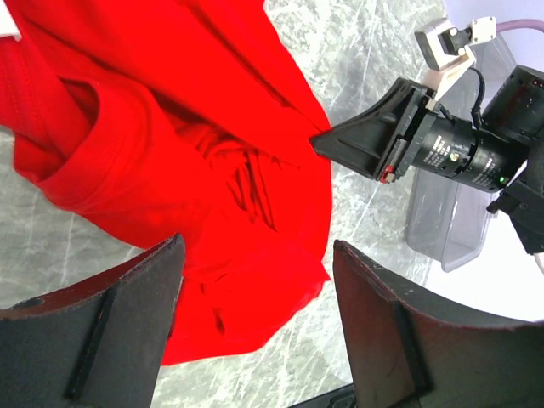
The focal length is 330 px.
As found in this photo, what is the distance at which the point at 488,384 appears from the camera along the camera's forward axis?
0.048m

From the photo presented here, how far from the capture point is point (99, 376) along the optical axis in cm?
7.8

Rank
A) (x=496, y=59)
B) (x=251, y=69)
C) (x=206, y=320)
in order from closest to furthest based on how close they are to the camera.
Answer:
(x=251, y=69) → (x=206, y=320) → (x=496, y=59)

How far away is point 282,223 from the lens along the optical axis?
0.336m

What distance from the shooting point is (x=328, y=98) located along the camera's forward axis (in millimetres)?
402

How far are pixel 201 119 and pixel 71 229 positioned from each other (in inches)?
4.81

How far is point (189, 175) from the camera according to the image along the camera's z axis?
229 millimetres

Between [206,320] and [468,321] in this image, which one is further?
[206,320]

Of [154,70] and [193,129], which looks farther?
[193,129]

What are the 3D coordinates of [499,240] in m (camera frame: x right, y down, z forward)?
(0.539, 0.082, 0.776)

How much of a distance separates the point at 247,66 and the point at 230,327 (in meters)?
0.239

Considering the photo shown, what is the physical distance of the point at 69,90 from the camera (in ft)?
0.638

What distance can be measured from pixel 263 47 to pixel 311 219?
17.9 centimetres

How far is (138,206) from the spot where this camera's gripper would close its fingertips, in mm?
106

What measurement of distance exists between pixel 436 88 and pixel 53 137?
0.309m

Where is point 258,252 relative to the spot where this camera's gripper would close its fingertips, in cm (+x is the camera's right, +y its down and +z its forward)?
(-0.4, 2.3, 13.8)

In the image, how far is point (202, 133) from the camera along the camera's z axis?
0.849ft

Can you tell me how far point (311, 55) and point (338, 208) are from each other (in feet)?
0.666

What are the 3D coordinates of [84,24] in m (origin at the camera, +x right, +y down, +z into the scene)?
(-0.111, -0.108, 0.195)

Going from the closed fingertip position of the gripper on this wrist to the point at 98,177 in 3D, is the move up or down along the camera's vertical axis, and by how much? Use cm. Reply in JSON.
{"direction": "up", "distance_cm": 3.4}

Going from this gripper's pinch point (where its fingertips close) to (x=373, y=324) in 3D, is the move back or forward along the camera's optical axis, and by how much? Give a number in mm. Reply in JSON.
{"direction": "back", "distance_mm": 58}

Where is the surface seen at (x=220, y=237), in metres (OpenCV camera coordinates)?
(-0.039, 0.024, 0.258)

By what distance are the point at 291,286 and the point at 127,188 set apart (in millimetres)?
187

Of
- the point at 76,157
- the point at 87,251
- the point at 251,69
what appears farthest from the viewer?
the point at 251,69

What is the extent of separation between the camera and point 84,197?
193 millimetres

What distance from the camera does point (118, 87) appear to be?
8.11 inches

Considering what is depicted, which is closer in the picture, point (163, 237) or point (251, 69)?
point (163, 237)
